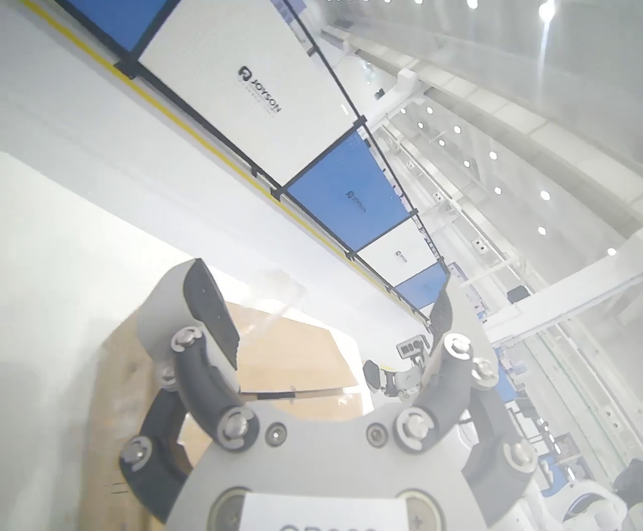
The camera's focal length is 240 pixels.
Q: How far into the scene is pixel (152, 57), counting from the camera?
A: Its depth is about 1.54 m.
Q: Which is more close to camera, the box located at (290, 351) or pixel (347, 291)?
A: Pretty sure it's the box located at (290, 351).
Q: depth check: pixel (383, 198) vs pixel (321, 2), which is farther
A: Pixel (321, 2) is further away.
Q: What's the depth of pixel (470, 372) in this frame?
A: Pixel (470, 372) sits about 0.07 m away.
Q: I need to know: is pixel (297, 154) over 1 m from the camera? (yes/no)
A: yes
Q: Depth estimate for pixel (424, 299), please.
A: I'd say 5.09 m.
